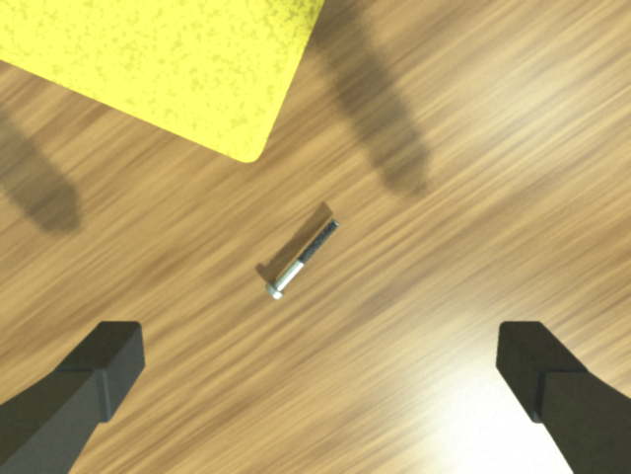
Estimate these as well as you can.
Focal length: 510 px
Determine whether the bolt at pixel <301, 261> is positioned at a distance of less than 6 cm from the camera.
No

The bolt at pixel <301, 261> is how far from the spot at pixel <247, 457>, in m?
0.071 m

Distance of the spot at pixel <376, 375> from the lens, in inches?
6.2 in

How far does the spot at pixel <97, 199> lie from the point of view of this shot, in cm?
13.5 cm

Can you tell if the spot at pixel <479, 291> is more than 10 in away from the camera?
No

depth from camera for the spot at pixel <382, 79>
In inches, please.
5.2 in

